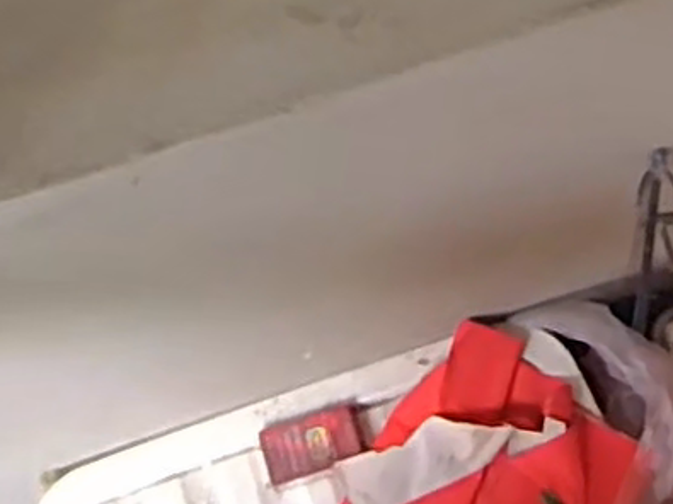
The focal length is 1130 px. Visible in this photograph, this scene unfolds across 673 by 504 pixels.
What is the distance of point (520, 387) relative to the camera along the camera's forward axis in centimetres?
104.2

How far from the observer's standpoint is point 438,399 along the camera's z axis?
1.026m

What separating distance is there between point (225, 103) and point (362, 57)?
64 millimetres

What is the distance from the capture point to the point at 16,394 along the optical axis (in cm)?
85.5

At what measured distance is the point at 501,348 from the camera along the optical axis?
3.375 ft

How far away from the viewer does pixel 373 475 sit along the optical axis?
1018 millimetres

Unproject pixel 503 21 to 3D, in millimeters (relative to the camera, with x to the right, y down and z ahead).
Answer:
(76, -103, 512)

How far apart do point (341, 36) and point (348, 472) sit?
0.587 meters

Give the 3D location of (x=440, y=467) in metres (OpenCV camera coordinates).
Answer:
(0.095, 0.199, 1.021)

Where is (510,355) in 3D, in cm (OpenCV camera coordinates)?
(16.2, 9.6, 103.4)

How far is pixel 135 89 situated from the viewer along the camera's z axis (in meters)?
0.523

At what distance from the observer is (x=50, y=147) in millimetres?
529

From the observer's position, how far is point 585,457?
99.3 centimetres

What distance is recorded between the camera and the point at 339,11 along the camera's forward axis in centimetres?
51.8
